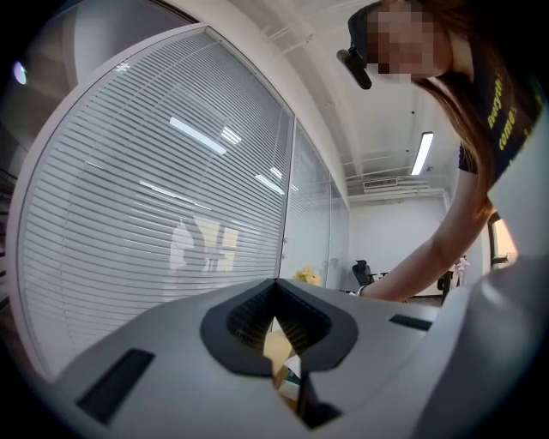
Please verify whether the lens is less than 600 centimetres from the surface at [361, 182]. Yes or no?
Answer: Yes.
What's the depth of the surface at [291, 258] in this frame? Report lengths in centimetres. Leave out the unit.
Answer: 83.5
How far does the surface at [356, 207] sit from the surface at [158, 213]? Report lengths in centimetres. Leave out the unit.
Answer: 410.0
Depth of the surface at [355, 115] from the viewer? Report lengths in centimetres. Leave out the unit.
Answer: 162.8
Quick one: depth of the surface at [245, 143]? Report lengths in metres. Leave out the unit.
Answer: 0.597
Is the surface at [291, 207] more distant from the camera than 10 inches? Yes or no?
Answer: Yes.
